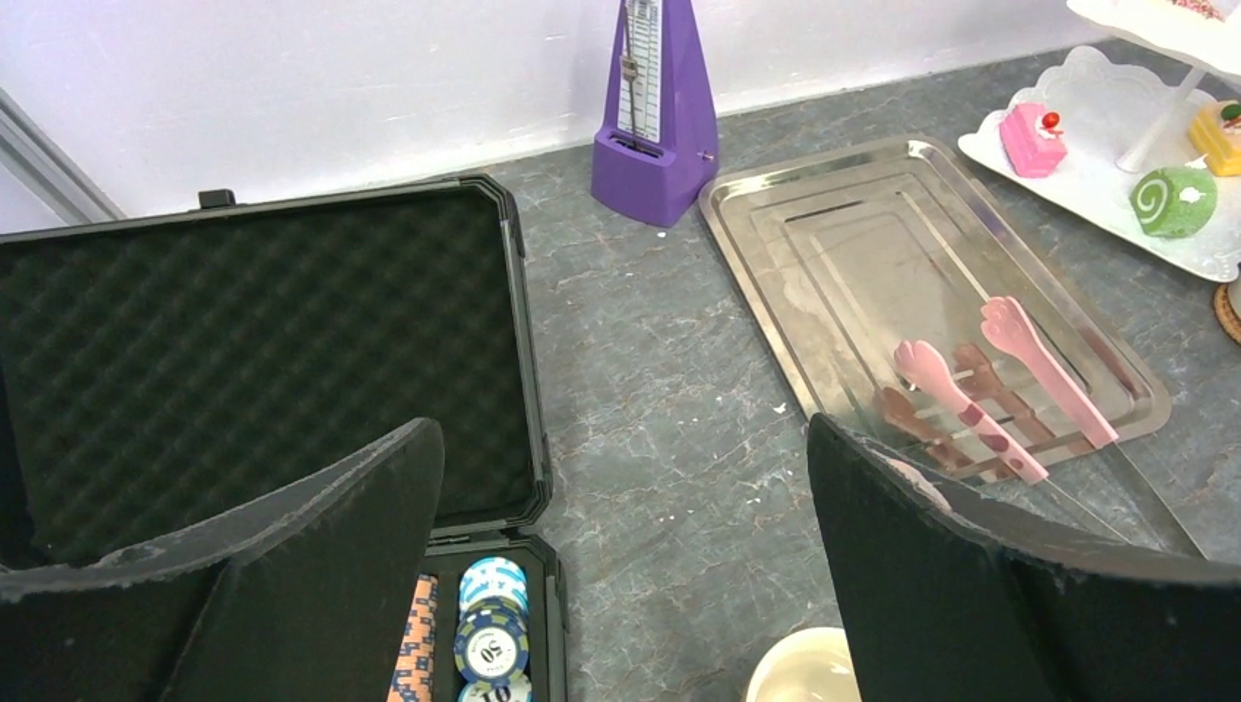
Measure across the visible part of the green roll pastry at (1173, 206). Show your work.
Real span ≈ 5.9 cm
Endpoints: (1173, 167), (1173, 237)
Span in the image = 237 − 167 = 70 px
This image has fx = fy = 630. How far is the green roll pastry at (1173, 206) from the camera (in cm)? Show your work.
Distance from the camera = focal length × real span / span in the image = 630 × 5.9 / 70 = 53.1 cm
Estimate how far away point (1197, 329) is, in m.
0.497
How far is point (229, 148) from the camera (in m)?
0.600
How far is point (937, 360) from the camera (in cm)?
43.2
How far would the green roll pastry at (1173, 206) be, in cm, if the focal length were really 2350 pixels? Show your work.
Distance from the camera = focal length × real span / span in the image = 2350 × 5.9 / 70 = 198.1 cm
